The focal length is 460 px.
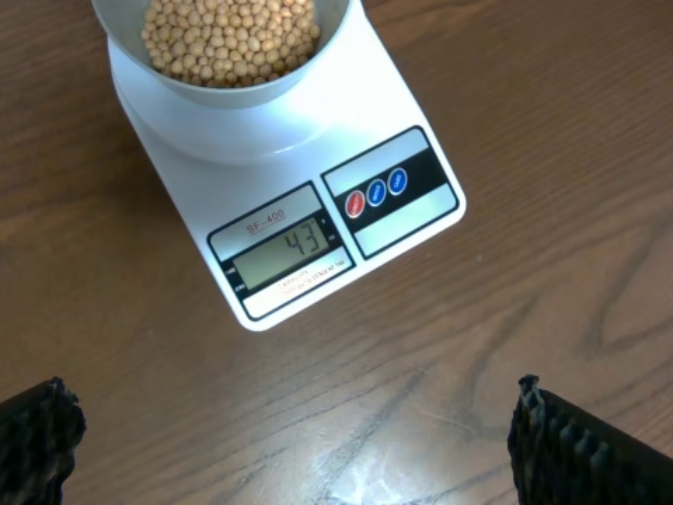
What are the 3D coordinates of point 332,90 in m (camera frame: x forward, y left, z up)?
(0.256, 0.002, 0.091)

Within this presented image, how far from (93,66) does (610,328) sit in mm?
361

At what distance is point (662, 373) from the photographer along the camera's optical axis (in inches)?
11.88

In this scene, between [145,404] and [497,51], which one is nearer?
[145,404]

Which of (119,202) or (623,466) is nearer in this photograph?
(623,466)

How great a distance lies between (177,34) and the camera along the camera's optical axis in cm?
22.6

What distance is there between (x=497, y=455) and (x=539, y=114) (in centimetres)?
21.8

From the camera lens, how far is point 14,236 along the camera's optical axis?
248 mm

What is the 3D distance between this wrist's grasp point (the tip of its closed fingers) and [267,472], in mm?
188

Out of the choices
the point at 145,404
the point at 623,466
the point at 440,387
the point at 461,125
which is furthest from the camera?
the point at 461,125

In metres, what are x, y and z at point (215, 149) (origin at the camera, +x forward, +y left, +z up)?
(0.236, 0.064, 0.054)

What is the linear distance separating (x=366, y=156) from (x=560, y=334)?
164 millimetres

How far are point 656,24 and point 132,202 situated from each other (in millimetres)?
373

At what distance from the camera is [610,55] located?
0.324 meters

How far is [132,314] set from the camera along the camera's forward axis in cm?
25.4

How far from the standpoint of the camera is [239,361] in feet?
0.855

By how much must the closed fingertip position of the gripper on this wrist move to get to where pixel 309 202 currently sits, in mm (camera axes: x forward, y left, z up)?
(163, 7, 62)

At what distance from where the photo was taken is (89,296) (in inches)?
9.87

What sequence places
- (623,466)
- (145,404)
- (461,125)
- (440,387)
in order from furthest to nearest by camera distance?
1. (461,125)
2. (440,387)
3. (145,404)
4. (623,466)

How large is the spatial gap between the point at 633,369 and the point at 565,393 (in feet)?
0.157

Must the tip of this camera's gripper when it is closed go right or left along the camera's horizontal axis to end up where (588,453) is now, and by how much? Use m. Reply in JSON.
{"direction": "right", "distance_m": 0.050}

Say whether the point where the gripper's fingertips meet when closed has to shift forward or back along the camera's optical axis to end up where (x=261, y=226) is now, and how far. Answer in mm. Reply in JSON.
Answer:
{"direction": "forward", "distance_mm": 156}

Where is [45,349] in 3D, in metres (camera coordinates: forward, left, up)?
(0.244, 0.165, -0.055)

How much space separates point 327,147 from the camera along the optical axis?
0.260m

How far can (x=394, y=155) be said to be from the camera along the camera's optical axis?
10.59 inches

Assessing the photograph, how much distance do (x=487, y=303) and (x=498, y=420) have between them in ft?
0.229

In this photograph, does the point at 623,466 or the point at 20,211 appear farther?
the point at 20,211
